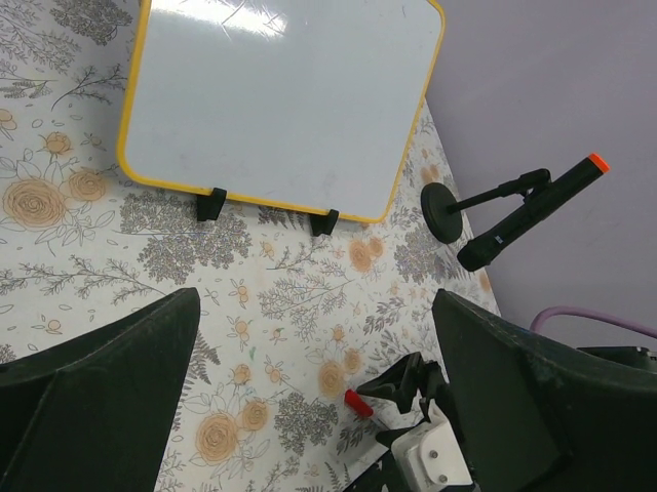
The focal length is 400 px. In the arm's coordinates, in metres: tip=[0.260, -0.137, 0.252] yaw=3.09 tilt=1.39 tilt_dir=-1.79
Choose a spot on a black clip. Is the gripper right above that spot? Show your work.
Black clip: at (208, 204)
Going straight down, the gripper lands at: (108, 369)
Gap right in the image ≈ 0.046 m
Gap up in the image ≈ 0.152 m
Image right, in the arm's axes = (cos(yaw), sin(yaw)) = (cos(3.09), sin(3.09)) = (-0.999, 0.052)
Image up, in the arm's axes = (-sin(yaw), cos(yaw)) = (-0.052, -0.999)
Move = gap right * image right + gap up * image up = 0.046 * (-0.999, 0.052) + 0.152 * (-0.052, -0.999) = (-0.054, -0.149) m
New position = tip + move = (0.260, -0.137) + (-0.054, -0.149) = (0.206, -0.286) m
Distance to move = sqrt((-0.054)^2 + (-0.149)^2) = 0.158 m
Lined up (within 0.02 m)? 0.158 >= 0.02, so no
